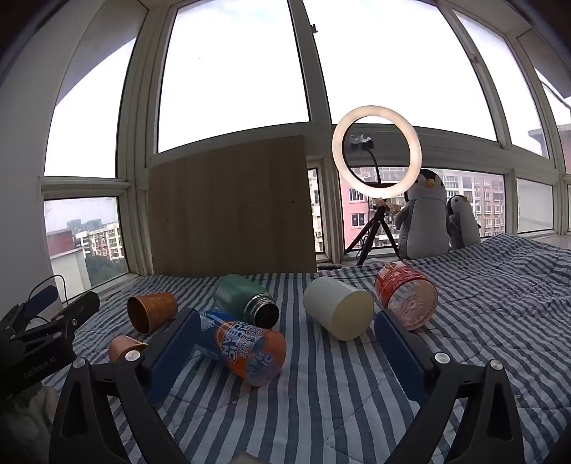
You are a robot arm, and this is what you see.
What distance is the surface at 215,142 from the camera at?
66.0 cm.
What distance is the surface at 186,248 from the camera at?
66.2 cm.
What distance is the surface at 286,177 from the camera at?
61.5 cm.
